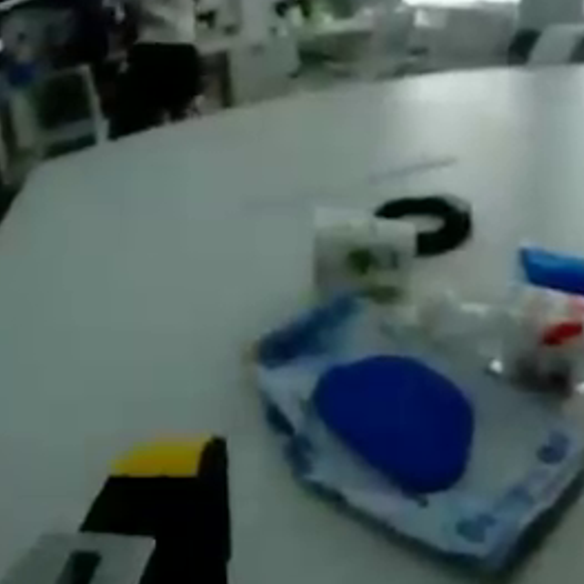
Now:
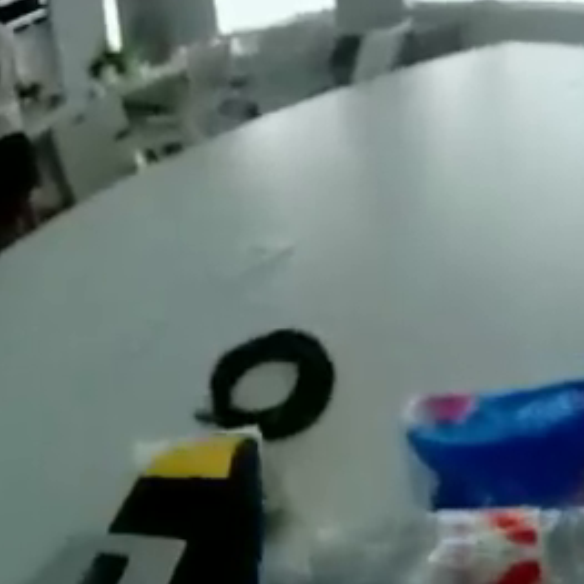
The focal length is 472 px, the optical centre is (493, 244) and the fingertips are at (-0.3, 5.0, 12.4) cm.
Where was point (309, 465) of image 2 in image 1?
[436, 273]
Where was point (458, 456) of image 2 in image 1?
[554, 278]
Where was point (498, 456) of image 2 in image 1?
[582, 283]
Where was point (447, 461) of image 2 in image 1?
[544, 276]
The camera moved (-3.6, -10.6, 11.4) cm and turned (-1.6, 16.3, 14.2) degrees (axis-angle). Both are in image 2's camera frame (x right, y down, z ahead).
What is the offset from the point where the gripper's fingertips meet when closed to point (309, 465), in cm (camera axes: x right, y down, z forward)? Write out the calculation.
Match in image 1: (436, 273)
Lens distortion: too large to triangulate
Depth ≈ 27.2 cm
Right of the camera ≈ -12.2 cm
Down from the camera ≈ 14.7 cm
Offset = (right, down, depth) − fingertips = (-12.2, 14.7, 27.2) − (-0.3, 5.0, 12.4) = (-11.9, 9.7, 14.8) cm
Would the fingertips close on that exact spot? no
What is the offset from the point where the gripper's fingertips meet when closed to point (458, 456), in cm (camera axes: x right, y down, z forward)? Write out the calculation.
Match in image 1: (554, 278)
Lens distortion: too large to triangulate
Depth ≈ 24.9 cm
Right of the camera ≈ -2.0 cm
Down from the camera ≈ 12.1 cm
Offset = (right, down, depth) − fingertips = (-2.0, 12.1, 24.9) − (-0.3, 5.0, 12.4) = (-1.7, 7.1, 12.5) cm
Would the fingertips close on that exact spot? no
